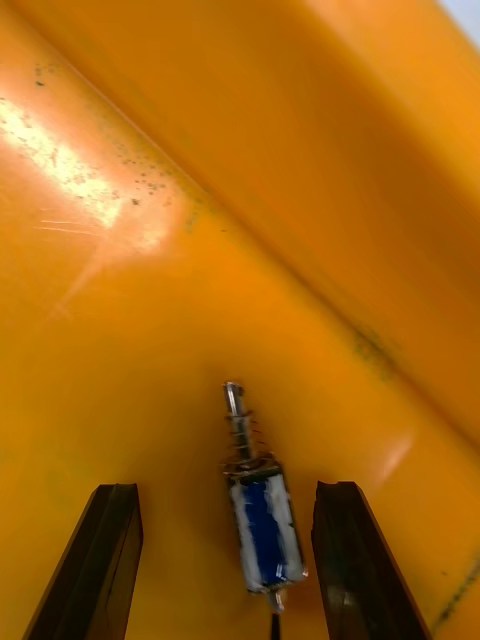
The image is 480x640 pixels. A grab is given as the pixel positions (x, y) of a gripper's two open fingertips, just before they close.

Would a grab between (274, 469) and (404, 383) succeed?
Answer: No

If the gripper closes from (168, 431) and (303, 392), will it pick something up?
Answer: No

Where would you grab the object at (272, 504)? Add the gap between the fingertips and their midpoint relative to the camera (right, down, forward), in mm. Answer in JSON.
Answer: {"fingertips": [[189, 533], [322, 493]], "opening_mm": 39, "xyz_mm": [8, 57, 109]}

